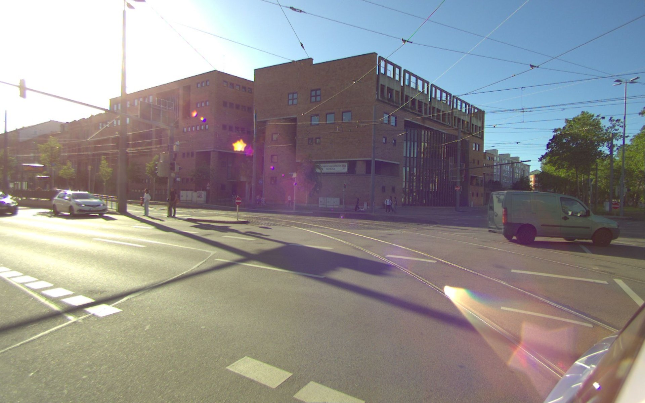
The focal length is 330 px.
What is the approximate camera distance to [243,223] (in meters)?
16.3

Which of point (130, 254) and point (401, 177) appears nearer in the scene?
point (130, 254)

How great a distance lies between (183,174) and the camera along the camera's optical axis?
5921 cm

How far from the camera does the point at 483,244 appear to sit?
10652mm

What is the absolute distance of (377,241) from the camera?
10947 mm

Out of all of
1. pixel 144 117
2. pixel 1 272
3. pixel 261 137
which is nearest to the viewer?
pixel 1 272

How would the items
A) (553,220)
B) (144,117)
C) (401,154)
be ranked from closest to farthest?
(553,220), (144,117), (401,154)

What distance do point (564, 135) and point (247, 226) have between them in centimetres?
4892

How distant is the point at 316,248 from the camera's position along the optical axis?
9244 millimetres

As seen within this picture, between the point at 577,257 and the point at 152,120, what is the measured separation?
67.7 feet

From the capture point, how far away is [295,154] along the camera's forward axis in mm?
52725

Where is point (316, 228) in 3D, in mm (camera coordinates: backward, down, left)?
(-15032, 1321, 88)

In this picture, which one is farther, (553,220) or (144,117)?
(144,117)

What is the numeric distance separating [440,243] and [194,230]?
925cm

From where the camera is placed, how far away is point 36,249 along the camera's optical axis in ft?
29.9

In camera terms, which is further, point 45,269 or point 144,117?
point 144,117

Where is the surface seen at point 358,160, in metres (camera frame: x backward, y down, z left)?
(-45.42, -4.91, -5.48)

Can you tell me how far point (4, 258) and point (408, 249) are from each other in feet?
33.3

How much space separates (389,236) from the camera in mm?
12228

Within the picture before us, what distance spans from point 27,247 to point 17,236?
10.4 ft

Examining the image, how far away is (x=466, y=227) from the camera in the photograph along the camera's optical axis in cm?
1716

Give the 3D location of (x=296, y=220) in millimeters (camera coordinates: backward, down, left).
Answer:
(-19393, 1261, 1292)

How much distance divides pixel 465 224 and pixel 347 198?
89.6 feet
